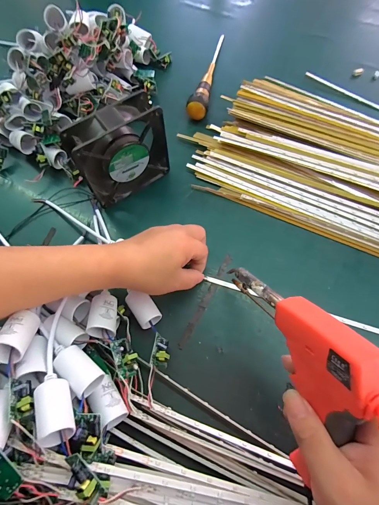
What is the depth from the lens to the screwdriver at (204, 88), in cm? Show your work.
Opposite edges: (220, 36), (201, 120)
Physical size parallel to the image plane ≈ 15.5 cm
Apparent size = sqrt((220 - 201)^2 + (120 - 36)^2) = 86 px
Focal length ≈ 280 px
Distance from the camera = focal length * physical size / apparent size = 280 * 15.5 / 86 = 50.5 cm
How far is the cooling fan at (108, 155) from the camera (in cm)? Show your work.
Opposite edges: (72, 162), (162, 111)
Physical size parallel to the image plane ≈ 14.0 cm
Apparent size = sqrt((162 - 72)^2 + (162 - 111)^2) = 103 px
Distance from the camera = focal length * physical size / apparent size = 280 * 14.0 / 103 = 38.1 cm
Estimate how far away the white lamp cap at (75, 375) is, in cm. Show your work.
Opposite edges: (58, 352), (94, 389)
Physical size parallel to the image plane ≈ 4.9 cm
Apparent size = sqrt((94 - 58)^2 + (389 - 352)^2) = 52 px
Distance from the camera = focal length * physical size / apparent size = 280 * 4.9 / 52 = 26.4 cm
